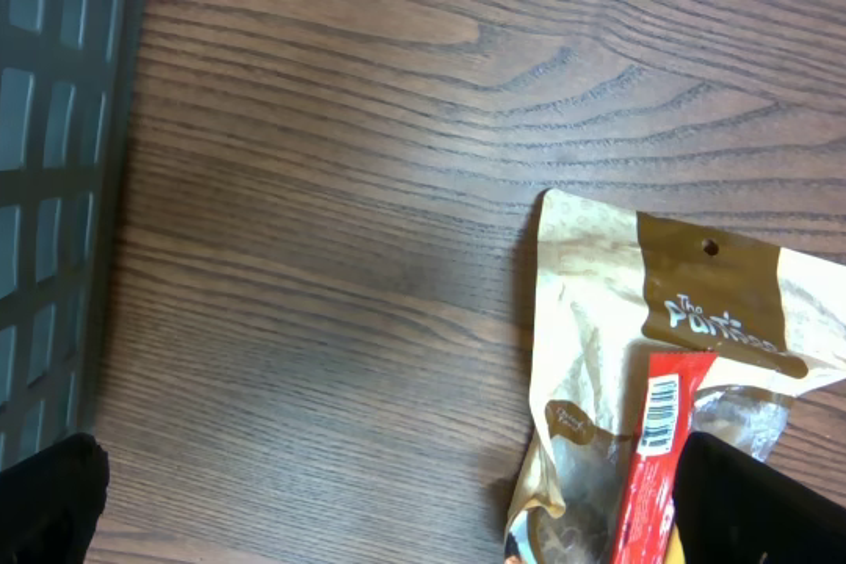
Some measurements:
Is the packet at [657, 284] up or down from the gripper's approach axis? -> down
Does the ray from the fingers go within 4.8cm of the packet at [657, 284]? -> no
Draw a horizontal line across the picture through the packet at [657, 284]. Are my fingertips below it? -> yes
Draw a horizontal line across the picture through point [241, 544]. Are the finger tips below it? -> no
